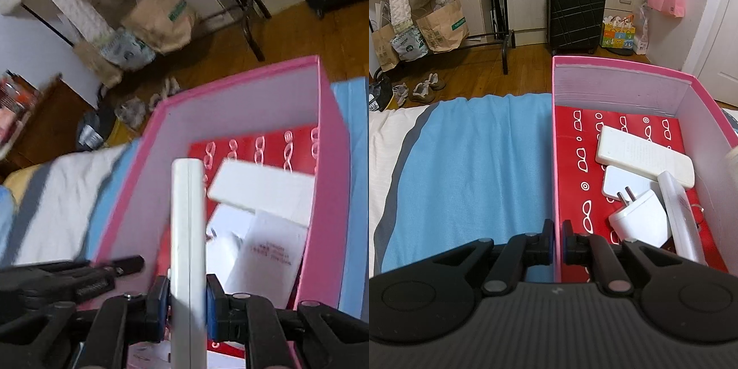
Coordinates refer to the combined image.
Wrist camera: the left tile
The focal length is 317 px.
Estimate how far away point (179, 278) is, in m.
0.13
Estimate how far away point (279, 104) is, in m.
0.30
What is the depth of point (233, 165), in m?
0.34
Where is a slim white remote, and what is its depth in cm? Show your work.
Position in the image: (188, 241)
Edges: (170, 265), (205, 264)
Apparent span = √((205 − 170)² + (265 − 264)²) = 35 px
Real span ≈ 1.5 cm
Distance = focal length × real span / apparent span = 317 × 1.5 / 35 = 13.6 cm
